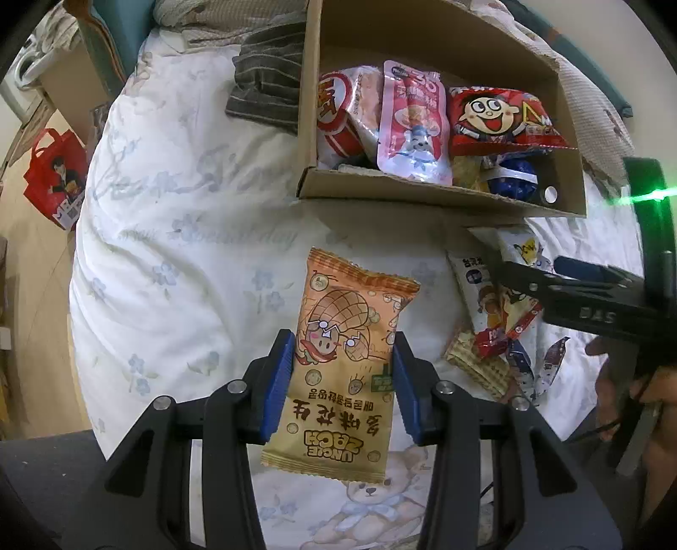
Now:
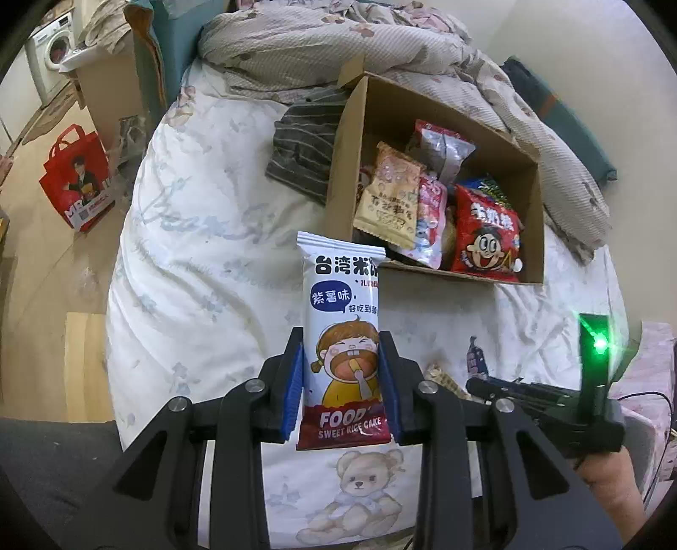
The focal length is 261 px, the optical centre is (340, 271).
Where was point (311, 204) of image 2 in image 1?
[281, 135]
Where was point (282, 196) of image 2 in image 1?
[246, 133]
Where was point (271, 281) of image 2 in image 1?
[232, 234]
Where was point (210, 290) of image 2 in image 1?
[160, 260]
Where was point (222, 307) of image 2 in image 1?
[175, 278]
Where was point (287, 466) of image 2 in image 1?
[278, 473]
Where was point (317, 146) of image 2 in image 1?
[281, 67]
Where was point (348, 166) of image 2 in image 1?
[309, 66]
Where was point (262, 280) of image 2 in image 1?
[220, 235]
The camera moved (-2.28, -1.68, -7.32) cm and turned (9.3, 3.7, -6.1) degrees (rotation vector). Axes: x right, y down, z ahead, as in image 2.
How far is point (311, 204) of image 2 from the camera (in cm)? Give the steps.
Match in image 1: (281, 135)
Lens distortion: too large to triangulate
Depth by eye ≈ 30.6 cm
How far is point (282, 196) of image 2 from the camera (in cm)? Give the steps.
Match in image 1: (246, 133)
Lens distortion: too large to triangulate
Depth by eye ≈ 30.0 cm
